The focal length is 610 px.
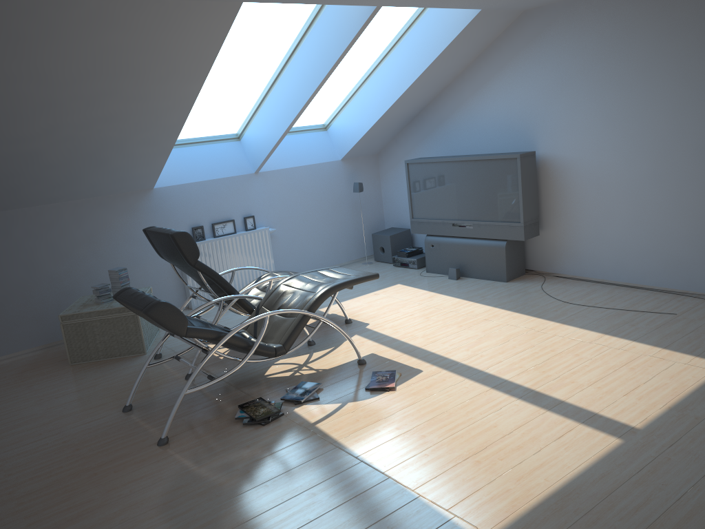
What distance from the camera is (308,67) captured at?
252 inches

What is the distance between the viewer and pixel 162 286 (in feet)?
23.9

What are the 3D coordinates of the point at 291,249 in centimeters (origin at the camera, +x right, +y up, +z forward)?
(-83, 20, 830)

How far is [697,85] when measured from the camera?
540 cm

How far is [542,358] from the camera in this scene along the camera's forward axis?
4778 millimetres

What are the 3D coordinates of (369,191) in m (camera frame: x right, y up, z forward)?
(0.25, 1.08, 9.01)

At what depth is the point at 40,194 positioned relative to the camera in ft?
20.2

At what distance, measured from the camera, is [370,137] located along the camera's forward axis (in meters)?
8.29

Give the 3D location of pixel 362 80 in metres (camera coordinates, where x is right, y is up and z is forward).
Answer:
(0.13, 2.37, 7.86)

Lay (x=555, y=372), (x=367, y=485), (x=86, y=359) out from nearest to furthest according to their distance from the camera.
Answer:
1. (x=367, y=485)
2. (x=555, y=372)
3. (x=86, y=359)

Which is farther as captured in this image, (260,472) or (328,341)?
(328,341)

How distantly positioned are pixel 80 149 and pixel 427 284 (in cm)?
402

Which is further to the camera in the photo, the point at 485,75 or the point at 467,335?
the point at 485,75

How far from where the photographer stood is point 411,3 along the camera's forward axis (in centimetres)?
543

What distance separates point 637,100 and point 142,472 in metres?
5.35

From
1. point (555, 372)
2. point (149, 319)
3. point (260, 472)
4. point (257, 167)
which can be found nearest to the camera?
point (260, 472)

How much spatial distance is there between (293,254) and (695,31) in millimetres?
5199

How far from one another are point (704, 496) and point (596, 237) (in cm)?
393

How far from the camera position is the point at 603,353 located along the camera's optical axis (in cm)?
474

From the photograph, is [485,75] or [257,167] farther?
[257,167]

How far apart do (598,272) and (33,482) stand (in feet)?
18.2

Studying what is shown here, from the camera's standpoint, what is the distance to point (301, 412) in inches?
170

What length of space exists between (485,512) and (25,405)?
393 centimetres
